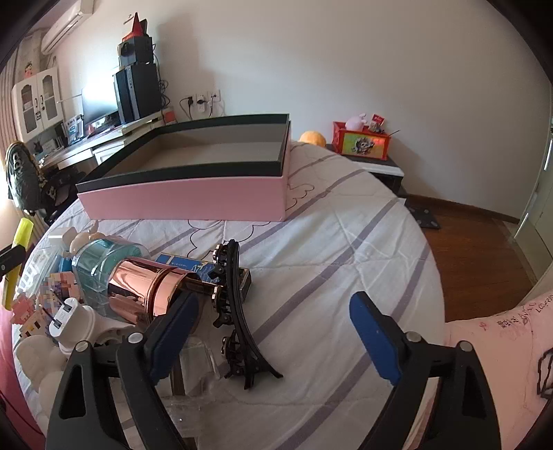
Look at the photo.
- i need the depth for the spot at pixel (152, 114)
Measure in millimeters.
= 1018
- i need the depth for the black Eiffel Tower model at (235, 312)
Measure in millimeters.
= 114
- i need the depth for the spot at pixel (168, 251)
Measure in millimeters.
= 178
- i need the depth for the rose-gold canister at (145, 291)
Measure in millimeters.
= 101
